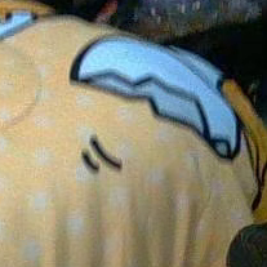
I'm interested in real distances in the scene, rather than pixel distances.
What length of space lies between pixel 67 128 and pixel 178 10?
0.74 meters

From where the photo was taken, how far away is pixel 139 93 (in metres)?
0.35

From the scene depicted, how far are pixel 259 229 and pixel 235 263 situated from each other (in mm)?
11

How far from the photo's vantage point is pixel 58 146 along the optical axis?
1.009ft

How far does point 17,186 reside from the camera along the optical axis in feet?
0.94

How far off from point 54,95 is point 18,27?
0.349ft

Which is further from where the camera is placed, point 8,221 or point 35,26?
point 35,26

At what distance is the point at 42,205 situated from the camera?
282 mm

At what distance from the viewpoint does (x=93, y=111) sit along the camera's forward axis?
0.33m

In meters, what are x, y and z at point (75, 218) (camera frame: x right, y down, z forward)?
(-0.032, 0.047, 0.286)

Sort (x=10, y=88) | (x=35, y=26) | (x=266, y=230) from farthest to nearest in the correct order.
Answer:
(x=35, y=26)
(x=10, y=88)
(x=266, y=230)

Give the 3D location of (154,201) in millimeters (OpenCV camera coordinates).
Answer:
(12, 41, 311)

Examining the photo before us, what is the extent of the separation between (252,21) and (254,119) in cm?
60.0

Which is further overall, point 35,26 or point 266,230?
point 35,26

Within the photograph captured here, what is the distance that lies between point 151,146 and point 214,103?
0.07 meters

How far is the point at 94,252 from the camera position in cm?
28.6

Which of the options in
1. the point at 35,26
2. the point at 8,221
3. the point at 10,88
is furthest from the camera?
the point at 35,26

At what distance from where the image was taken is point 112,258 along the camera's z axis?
0.29 meters

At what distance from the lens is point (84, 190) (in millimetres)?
294

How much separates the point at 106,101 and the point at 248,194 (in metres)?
0.12

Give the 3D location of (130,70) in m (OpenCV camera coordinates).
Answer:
(-0.003, -0.042, 0.362)

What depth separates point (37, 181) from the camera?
0.29m
